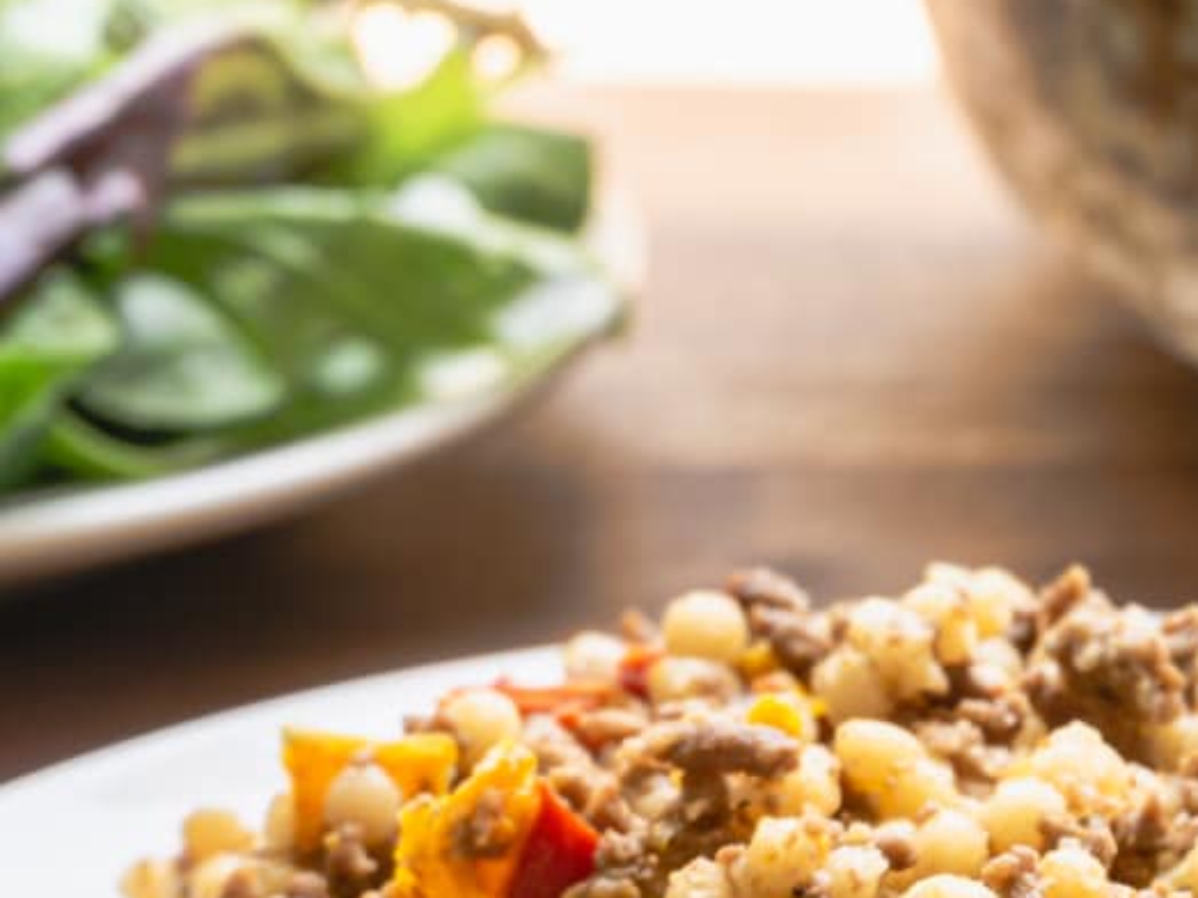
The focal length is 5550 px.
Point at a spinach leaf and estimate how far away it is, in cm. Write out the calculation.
Pixel: (177, 363)
Edges: (115, 324), (278, 404)
Span in the image = √((278 − 115)² + (404 − 324)²) = 182 px
True span ≈ 2.5 cm
Distance = focal length × true span ÷ span in the image = 5550 × 2.5 ÷ 182 = 76.2 cm
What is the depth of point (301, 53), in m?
0.84
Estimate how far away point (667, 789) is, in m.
0.55
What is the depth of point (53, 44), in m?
0.82
